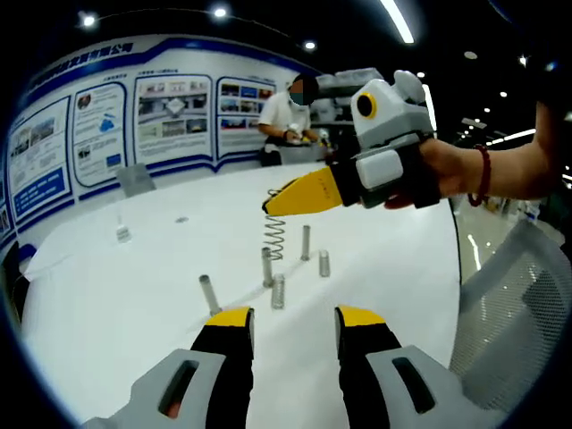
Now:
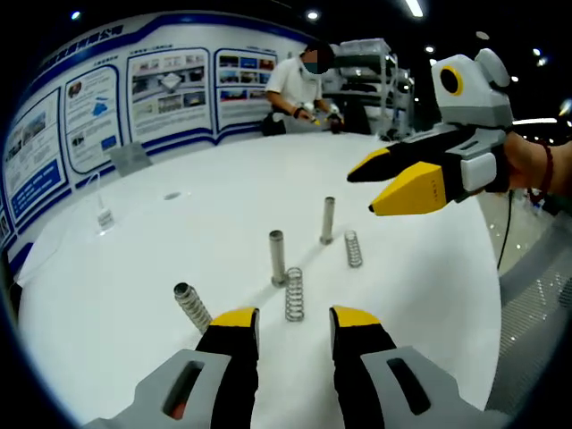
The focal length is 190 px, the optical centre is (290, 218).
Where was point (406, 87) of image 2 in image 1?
hidden
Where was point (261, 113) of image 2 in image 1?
[259, 143]
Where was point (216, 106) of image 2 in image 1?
[217, 134]
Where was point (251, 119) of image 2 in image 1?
[249, 148]
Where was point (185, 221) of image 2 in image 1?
[195, 241]
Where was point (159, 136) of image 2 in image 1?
[162, 159]
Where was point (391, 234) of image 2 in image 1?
[358, 254]
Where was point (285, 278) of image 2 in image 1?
[272, 281]
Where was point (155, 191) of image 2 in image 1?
[165, 214]
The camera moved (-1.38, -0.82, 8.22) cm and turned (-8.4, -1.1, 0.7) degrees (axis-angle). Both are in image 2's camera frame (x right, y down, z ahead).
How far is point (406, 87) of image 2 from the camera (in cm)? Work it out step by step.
Match in image 1: hidden, so can't triangulate
Estimated depth ≈ 231.7 cm
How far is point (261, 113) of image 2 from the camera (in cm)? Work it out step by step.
Match in image 1: (259, 143)
Lens distortion: too large to triangulate
Estimated depth ≈ 230.8 cm
